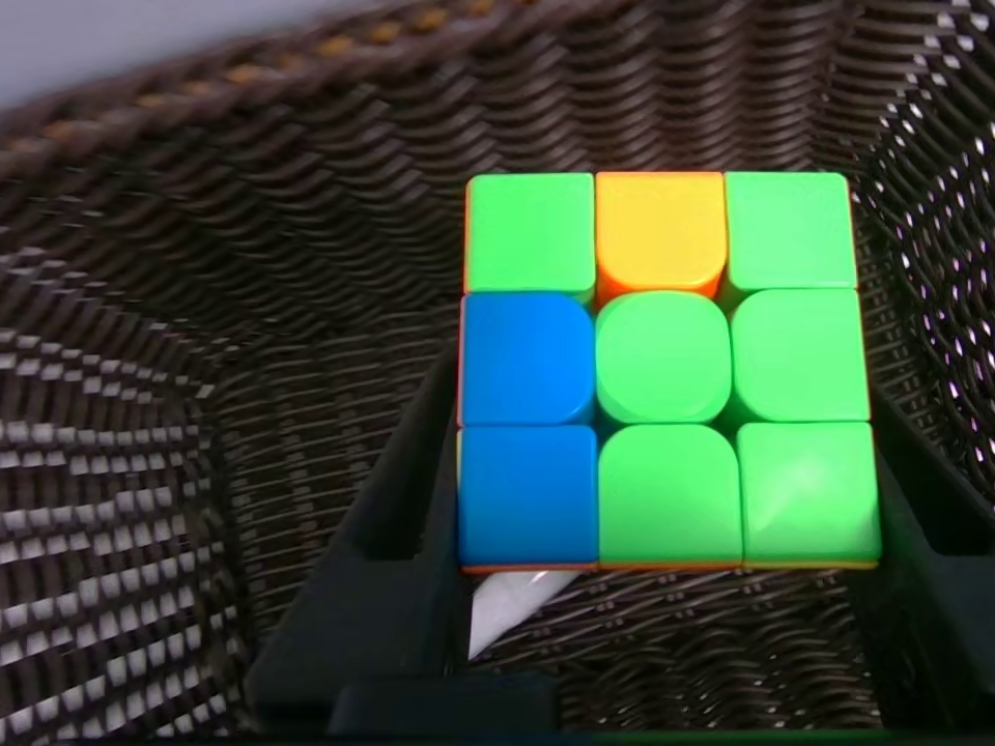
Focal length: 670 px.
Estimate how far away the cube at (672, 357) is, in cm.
9.9
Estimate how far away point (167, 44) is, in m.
0.144
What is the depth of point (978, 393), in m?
0.198
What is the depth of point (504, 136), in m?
0.167
